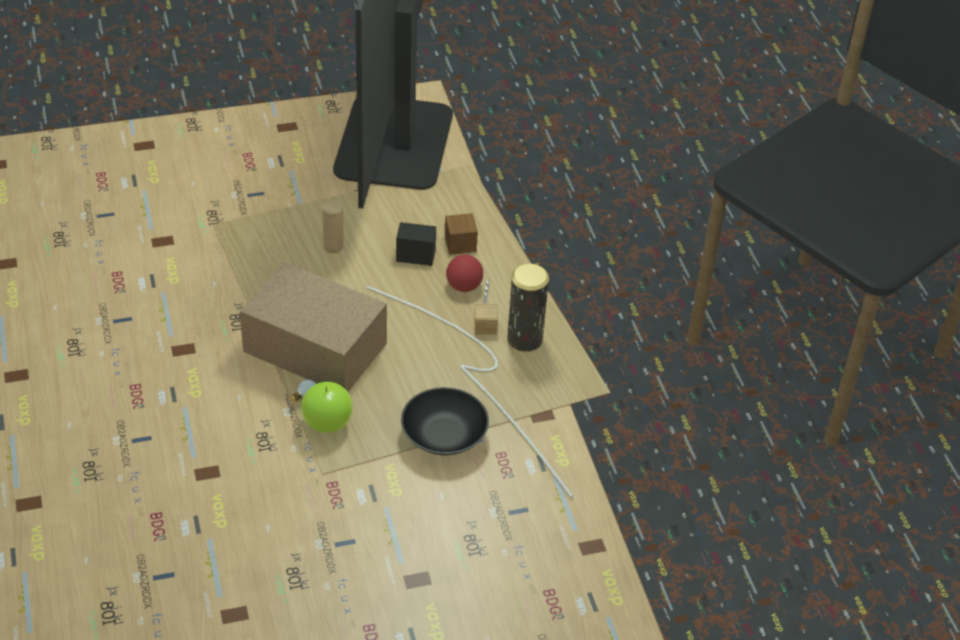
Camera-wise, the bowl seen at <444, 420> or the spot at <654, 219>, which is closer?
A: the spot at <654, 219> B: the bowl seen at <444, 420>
B
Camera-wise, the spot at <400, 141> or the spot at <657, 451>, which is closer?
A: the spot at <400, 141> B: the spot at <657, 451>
A
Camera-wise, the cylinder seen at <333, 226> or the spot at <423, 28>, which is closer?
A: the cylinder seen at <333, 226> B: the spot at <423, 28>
A
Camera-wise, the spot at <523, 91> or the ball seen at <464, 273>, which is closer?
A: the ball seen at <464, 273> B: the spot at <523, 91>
A
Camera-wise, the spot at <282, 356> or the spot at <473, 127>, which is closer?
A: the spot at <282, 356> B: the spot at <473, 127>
A
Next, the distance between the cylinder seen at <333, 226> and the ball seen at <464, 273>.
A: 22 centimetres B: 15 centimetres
A
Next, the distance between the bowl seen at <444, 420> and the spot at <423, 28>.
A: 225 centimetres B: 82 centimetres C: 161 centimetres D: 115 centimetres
A
